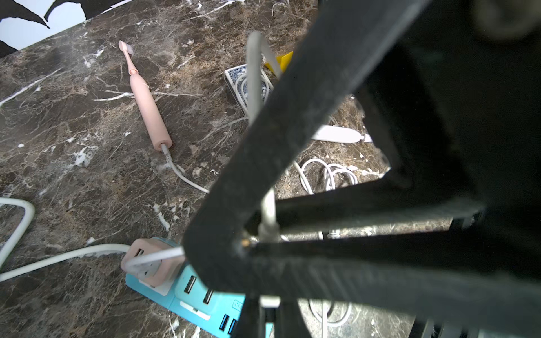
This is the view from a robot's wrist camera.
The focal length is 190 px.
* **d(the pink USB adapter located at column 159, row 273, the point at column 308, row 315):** 0.175 metres
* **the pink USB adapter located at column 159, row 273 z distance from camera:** 0.162 metres
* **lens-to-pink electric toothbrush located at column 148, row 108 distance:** 0.285 metres
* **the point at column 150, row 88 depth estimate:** 0.323 metres
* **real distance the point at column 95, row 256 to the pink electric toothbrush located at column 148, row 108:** 0.193 metres
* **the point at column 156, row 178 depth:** 0.267 metres
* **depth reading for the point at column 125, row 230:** 0.239 metres
